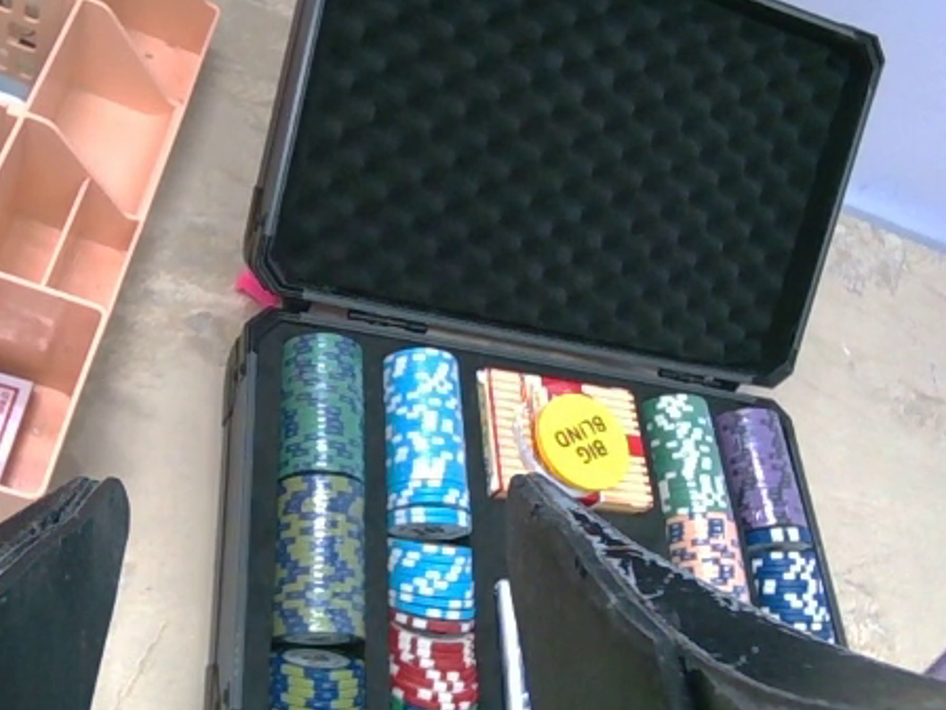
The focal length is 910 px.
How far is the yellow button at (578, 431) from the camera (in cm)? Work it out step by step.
Physical span ≈ 4.8 cm
Edges: (571, 395), (591, 492)
Apparent span = √((591 - 571)² + (492 - 395)²) = 99 px
Distance from the camera = focal length · physical span / apparent span = 910 · 4.8 / 99 = 44.1 cm
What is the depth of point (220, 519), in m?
0.415
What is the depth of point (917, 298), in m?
0.735
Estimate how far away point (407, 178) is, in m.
0.461
